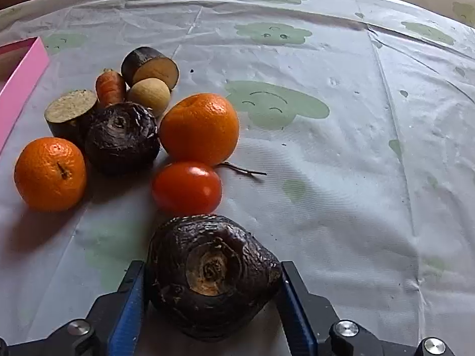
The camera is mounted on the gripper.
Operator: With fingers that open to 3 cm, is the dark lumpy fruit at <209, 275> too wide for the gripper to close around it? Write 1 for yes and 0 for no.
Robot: 1
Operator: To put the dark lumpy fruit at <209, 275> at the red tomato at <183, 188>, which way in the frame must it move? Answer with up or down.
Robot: Up.
